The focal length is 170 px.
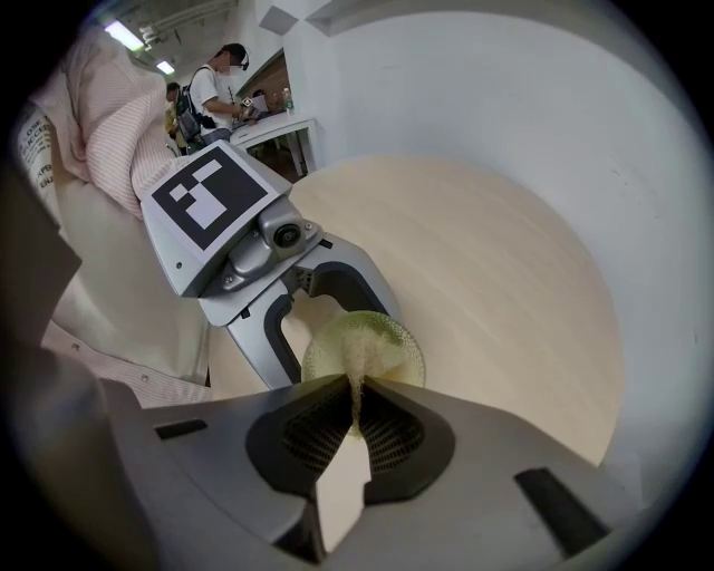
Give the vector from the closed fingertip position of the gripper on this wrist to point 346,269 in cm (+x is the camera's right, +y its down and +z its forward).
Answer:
(-0.4, -6.7, 2.7)

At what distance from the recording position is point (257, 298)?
104 mm

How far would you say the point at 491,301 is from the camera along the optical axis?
0.220 m

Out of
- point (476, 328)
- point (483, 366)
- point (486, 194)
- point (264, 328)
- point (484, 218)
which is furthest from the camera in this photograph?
point (486, 194)

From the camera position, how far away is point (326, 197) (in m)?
0.377

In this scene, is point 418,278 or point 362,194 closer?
point 418,278

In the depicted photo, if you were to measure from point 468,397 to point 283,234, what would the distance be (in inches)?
9.88

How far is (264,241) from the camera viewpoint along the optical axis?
10.0cm

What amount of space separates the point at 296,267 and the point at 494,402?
0.272 meters

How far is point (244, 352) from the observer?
0.317 ft

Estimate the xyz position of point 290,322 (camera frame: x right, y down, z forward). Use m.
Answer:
(-0.096, 0.050, 0.223)

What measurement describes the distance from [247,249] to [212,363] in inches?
8.94

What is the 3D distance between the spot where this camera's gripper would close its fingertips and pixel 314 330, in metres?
0.122

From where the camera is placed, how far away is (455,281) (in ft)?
0.788

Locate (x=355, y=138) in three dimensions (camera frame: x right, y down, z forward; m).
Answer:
(-0.027, -0.947, 0.871)

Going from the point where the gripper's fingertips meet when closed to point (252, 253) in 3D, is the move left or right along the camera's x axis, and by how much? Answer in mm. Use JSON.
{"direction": "left", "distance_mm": 63}

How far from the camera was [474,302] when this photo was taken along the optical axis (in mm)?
221

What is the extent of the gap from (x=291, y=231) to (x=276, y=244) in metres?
0.013

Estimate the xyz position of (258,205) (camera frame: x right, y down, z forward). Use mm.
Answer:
(-63, -51, 89)

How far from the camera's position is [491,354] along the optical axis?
0.184 metres

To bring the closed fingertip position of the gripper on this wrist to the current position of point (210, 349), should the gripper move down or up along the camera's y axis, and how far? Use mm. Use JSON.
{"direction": "down", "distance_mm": 45}

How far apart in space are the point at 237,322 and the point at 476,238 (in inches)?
15.11

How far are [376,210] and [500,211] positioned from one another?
1.057 ft

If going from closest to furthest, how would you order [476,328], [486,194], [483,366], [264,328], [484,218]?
1. [264,328]
2. [483,366]
3. [476,328]
4. [484,218]
5. [486,194]

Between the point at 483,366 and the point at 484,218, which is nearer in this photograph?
the point at 483,366

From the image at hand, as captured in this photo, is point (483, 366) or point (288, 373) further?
point (483, 366)

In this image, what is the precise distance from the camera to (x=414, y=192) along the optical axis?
37.1 centimetres
